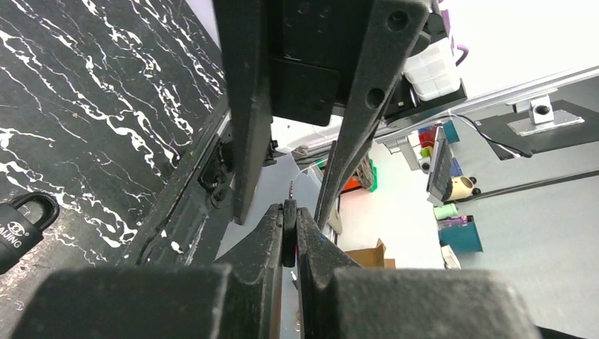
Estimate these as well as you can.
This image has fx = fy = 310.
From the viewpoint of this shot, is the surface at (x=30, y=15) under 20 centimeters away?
Nope.
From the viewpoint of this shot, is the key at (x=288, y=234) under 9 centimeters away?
Nope.
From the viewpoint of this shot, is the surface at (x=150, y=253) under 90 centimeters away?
Yep.
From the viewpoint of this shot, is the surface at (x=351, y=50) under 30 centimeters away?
Yep.
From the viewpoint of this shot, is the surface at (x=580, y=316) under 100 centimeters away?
Nope.
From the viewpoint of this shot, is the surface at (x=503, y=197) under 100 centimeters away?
Nope.
